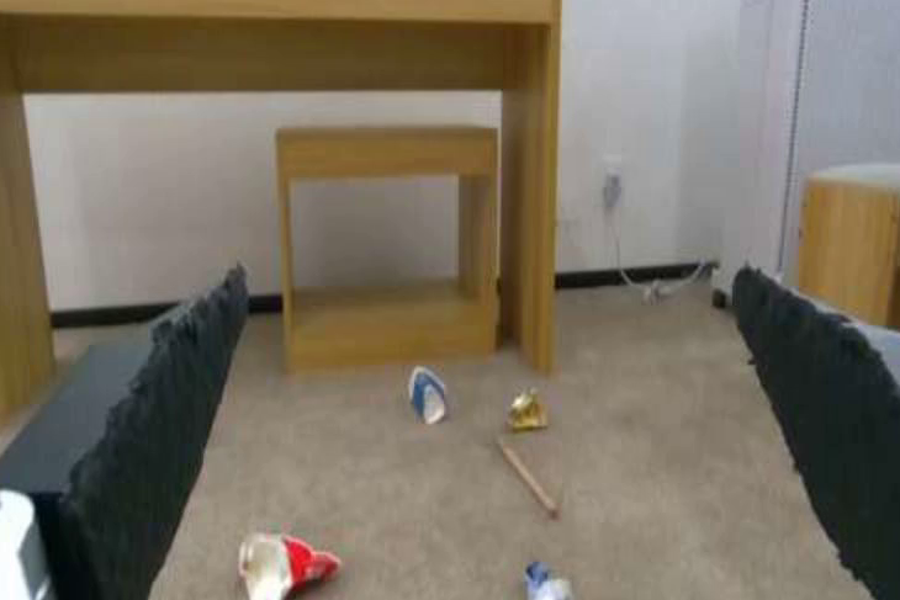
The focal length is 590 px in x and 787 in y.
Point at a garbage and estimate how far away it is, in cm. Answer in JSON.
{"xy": [287, 572], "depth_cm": 84.7}
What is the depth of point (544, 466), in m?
1.18
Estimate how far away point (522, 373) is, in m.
1.56
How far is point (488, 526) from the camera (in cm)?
102.0
